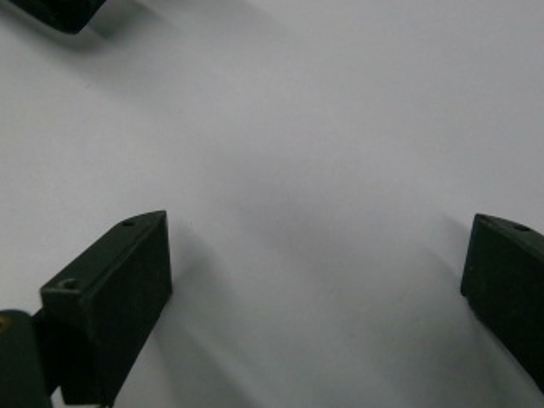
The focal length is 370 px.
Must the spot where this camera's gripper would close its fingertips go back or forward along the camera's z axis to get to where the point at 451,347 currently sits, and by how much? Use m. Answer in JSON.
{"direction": "back", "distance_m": 0.020}

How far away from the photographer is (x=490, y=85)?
0.442 ft

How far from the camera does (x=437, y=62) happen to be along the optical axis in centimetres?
14.1

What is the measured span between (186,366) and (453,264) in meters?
0.08

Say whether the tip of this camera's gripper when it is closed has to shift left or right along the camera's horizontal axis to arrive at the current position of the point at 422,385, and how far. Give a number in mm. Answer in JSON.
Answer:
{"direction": "right", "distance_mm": 25}

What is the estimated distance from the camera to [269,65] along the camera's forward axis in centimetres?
14.2

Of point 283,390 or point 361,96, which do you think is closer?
point 283,390

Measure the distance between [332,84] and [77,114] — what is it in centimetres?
9.3

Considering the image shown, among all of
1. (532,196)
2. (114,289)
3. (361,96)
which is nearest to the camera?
(114,289)

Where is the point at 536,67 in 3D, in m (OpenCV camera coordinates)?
(0.102, -0.053, 0.139)

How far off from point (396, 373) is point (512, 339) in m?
0.03

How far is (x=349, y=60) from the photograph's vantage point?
5.60 inches

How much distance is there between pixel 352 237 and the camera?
10.7 centimetres

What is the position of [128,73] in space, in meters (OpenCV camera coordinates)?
(-0.055, -0.050, 0.141)

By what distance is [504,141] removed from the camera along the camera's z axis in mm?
122

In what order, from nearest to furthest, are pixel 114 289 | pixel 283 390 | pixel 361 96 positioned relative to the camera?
1. pixel 114 289
2. pixel 283 390
3. pixel 361 96

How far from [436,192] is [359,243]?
0.100 ft

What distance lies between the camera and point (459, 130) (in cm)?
12.5

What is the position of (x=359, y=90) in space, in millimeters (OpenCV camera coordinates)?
(32, -41, 135)

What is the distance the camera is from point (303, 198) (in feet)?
0.37

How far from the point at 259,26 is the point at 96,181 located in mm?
91

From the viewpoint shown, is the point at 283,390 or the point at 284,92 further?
the point at 284,92

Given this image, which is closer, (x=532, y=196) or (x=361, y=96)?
(x=532, y=196)

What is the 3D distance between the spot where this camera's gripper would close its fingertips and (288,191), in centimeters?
1.4

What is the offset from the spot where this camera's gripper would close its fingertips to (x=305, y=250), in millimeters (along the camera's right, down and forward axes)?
(-2, 5, -7)

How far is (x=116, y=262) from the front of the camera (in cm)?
6.7

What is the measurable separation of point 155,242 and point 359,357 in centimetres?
5.7
